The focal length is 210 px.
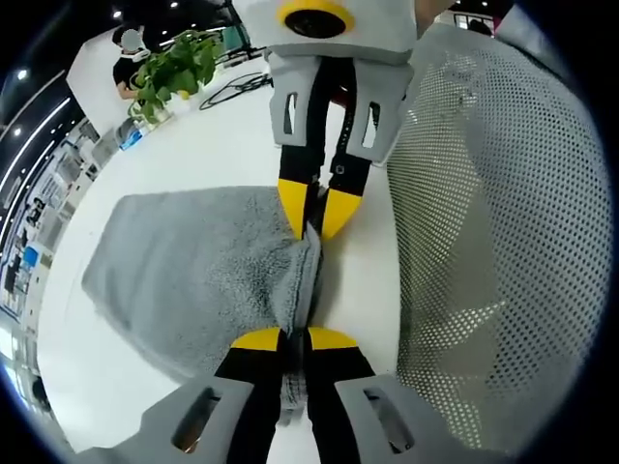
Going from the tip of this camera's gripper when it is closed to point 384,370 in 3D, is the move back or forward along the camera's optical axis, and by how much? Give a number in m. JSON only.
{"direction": "back", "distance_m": 0.024}

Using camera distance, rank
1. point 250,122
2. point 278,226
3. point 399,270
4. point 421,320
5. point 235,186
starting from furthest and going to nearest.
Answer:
point 250,122
point 235,186
point 278,226
point 399,270
point 421,320

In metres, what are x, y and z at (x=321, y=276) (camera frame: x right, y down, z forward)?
(0.013, 0.030, 0.145)

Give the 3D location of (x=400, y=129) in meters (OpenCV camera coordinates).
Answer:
(0.055, -0.059, 0.094)

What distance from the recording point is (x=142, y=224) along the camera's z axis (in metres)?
0.20

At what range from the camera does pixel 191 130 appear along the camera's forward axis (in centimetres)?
38.7

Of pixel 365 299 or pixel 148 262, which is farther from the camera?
pixel 148 262

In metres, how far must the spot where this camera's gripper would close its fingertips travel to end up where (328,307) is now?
0.02

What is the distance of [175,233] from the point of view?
0.584 feet

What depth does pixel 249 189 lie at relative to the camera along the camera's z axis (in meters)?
0.19

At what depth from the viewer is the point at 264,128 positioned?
0.29 metres

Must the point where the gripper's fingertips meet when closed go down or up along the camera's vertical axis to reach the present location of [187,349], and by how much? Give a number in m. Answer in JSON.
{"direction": "down", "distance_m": 0.031}

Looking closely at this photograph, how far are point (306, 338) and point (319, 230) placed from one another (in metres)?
0.08

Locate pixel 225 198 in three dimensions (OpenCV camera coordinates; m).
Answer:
(-0.077, -0.036, 0.192)

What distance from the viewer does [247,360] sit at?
71 mm

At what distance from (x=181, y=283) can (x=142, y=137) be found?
2.780ft

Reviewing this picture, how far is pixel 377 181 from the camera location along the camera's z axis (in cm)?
18.5

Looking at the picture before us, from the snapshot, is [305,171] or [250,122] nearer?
[305,171]

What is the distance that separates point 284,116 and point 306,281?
0.11 meters

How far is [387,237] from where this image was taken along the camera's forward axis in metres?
0.15

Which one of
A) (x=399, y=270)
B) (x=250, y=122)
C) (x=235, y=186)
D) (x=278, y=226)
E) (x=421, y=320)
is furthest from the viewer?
(x=250, y=122)

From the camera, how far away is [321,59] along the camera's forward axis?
3.46 inches

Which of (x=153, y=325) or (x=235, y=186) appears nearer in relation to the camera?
(x=153, y=325)

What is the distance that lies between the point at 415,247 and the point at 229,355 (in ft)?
0.47

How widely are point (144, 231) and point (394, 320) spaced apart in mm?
267

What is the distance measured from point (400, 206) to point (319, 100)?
11.1 centimetres

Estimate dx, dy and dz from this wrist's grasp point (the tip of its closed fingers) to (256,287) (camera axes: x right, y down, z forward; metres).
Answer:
(-0.028, -0.015, 0.008)
